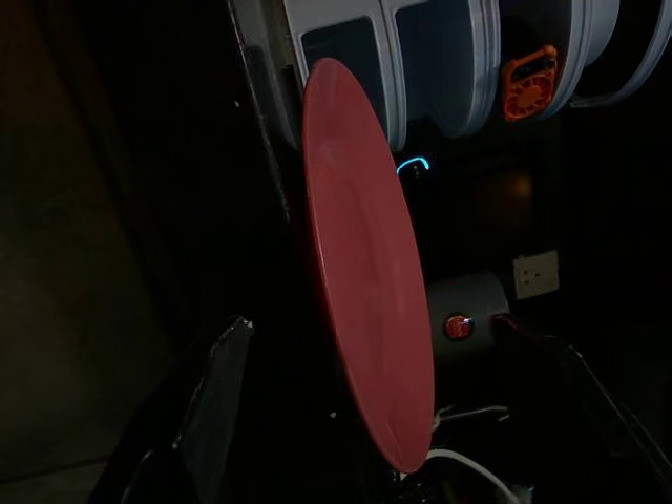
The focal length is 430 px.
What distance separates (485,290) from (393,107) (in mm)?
344

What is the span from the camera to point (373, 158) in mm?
285

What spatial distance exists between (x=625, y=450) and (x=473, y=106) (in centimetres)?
52.7

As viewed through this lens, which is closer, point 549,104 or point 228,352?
point 228,352

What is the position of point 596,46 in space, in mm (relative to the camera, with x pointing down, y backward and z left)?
(-248, -515, -313)

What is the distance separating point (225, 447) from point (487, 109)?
54.8cm

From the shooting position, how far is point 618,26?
1.697ft

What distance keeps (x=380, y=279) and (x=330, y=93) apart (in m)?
0.135

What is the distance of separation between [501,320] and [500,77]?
0.487 metres

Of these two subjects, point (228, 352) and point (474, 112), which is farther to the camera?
point (474, 112)

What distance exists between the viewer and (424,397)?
259 mm

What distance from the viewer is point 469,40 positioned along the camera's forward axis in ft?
1.573

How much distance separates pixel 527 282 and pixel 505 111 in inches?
17.37

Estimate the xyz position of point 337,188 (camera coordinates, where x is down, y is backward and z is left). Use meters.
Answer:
(-0.033, -0.224, 0.000)

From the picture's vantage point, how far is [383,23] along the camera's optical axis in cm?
45.9

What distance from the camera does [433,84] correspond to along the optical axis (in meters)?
0.569

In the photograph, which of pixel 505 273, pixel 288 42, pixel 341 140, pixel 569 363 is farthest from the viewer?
pixel 505 273

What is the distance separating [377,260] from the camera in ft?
0.973

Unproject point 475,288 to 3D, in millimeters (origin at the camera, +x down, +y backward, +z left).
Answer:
(60, -699, -223)

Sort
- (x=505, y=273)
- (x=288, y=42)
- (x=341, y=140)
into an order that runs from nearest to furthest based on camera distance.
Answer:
(x=341, y=140) → (x=288, y=42) → (x=505, y=273)

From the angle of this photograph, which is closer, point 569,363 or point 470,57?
point 569,363

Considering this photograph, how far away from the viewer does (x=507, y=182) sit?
32.46 inches

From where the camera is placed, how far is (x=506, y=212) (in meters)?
0.835
